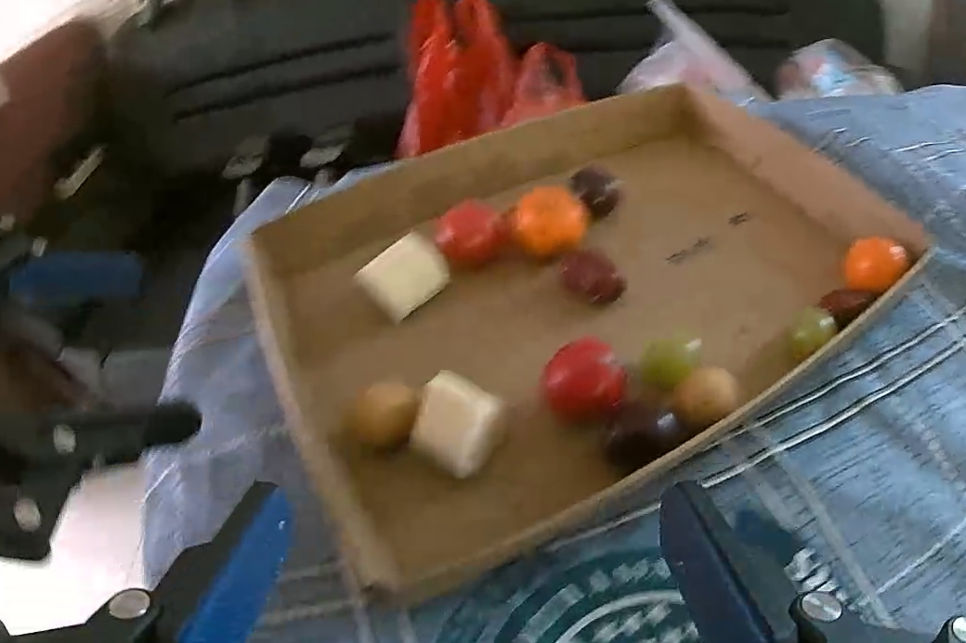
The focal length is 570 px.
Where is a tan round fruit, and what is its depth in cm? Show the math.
Position in the image: (384, 415)
Endpoints: (369, 446), (395, 382)
Size in the image = sqrt((395 - 369)^2 + (446 - 382)^2) = 69 px
Real size: about 2.6 cm
Distance = focal length * real size / size in the image = 570 * 2.6 / 69 = 21.5 cm
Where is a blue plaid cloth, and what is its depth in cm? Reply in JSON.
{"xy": [946, 427], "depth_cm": 18.1}
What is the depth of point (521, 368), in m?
0.235
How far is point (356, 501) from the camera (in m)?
0.205
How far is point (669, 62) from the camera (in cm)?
83.5
